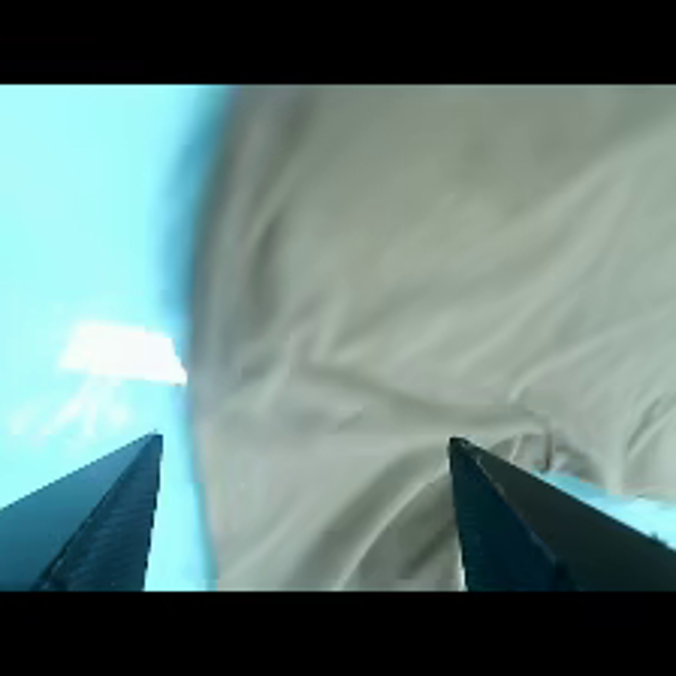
[INFO] distance from camera to the point at 436,372: 27.7 cm
[INFO] further back: the point at 577,291 or the point at 333,393: the point at 577,291
[INFO] the point at 574,116 z-depth: 23.0 cm
[INFO] the point at 632,279 distance from viewpoint: 31.1 cm
[INFO] the point at 381,402 range from camera: 27.1 cm
[INFO] the point at 399,203 z-depth: 21.5 cm
